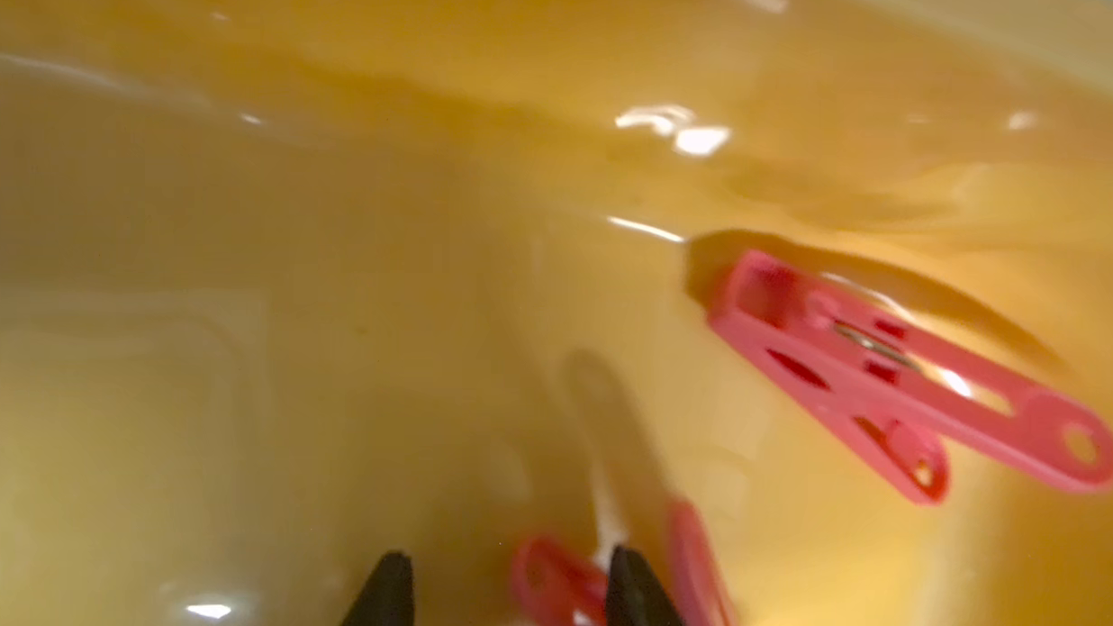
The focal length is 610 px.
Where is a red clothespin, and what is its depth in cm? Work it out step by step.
Location: (846, 355)
Edges: (709, 313), (1078, 491)
Apparent size = sqrt((1078 - 709)**2 + (491 - 313)**2) = 410 px
Real size ~ 6.7 cm
Distance from the camera = focal length * real size / apparent size = 610 * 6.7 / 410 = 10.0 cm
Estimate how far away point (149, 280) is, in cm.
8.9
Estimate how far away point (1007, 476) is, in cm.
11.2
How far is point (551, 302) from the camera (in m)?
0.099
